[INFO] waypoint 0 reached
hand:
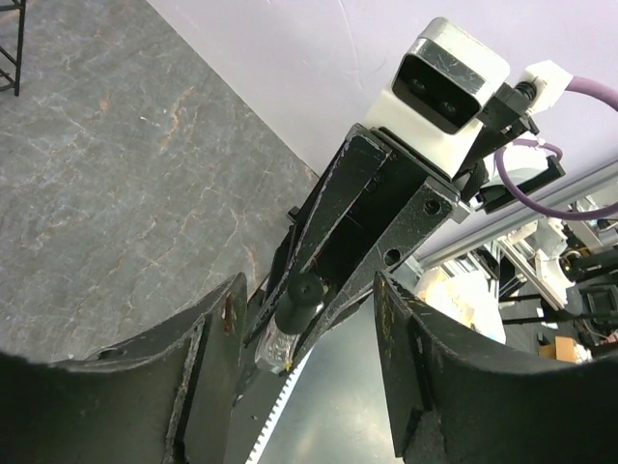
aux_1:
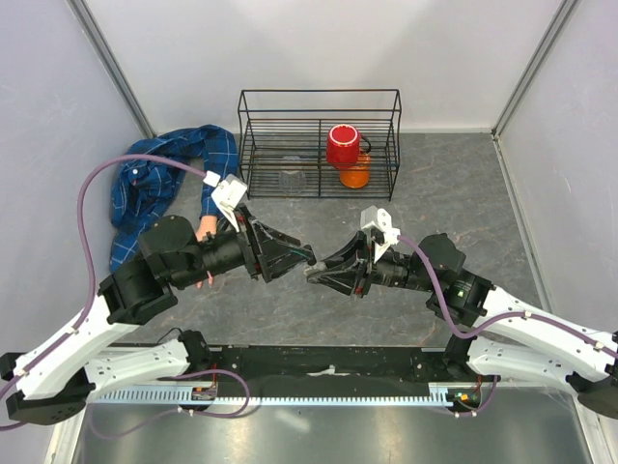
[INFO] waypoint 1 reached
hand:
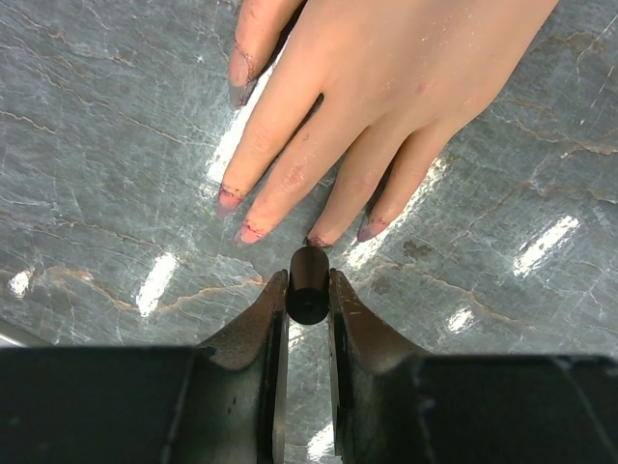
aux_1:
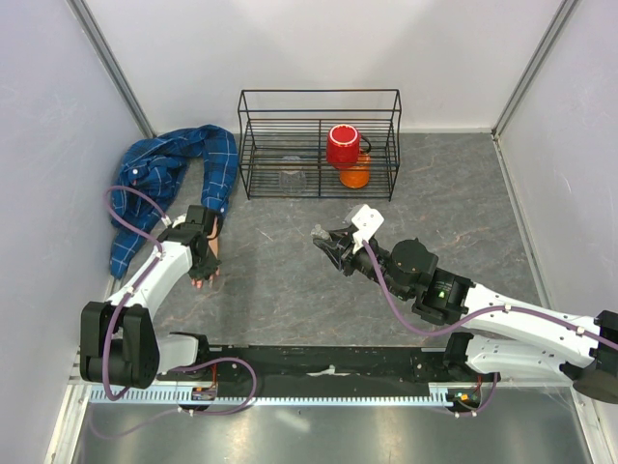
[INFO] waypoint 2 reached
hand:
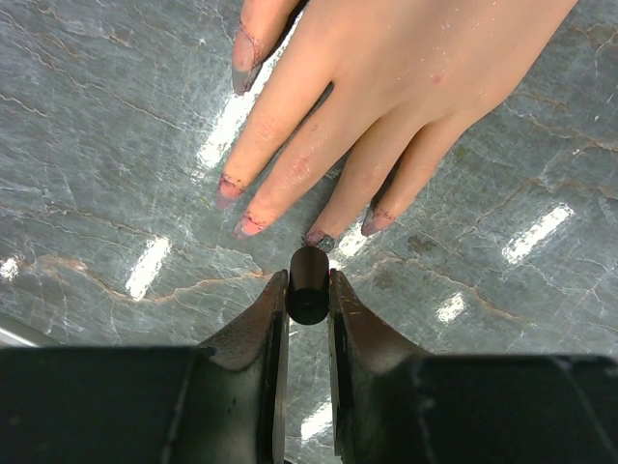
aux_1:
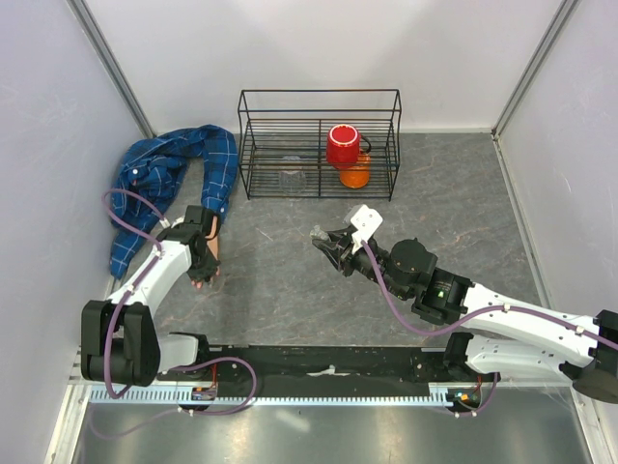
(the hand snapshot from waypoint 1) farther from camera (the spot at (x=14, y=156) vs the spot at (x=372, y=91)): spot at (x=14, y=156)
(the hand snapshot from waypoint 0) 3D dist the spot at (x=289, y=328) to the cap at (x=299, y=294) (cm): 2.8
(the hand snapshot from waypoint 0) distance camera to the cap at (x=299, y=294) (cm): 14.8
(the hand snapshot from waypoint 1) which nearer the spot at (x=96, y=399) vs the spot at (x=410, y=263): spot at (x=96, y=399)
